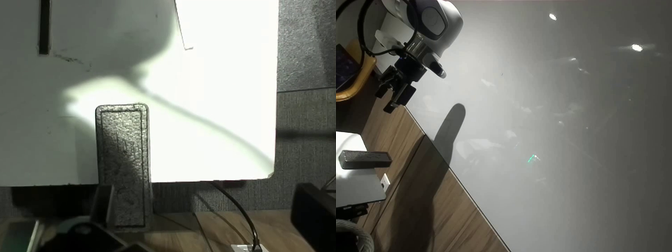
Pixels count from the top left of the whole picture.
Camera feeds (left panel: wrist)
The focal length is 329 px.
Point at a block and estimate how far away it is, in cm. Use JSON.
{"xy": [123, 152], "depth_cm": 32.7}
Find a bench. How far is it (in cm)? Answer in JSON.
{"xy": [34, 148], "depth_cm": 34.5}
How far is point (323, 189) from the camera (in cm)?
119.4
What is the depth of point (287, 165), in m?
1.188
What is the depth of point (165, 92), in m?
0.331
